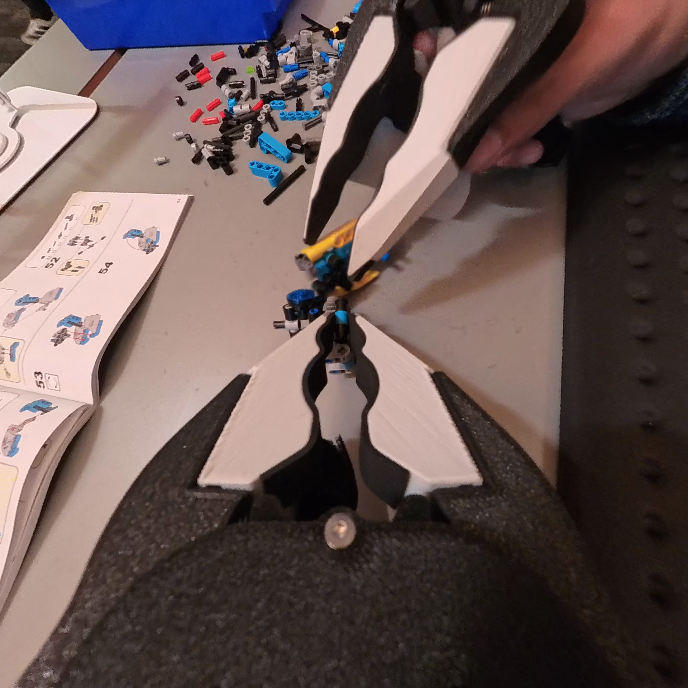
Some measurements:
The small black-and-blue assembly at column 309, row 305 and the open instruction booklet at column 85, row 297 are 0.182 metres apart.
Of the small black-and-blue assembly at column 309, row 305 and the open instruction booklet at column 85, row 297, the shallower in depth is the small black-and-blue assembly.
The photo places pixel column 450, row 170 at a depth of 0.115 metres.
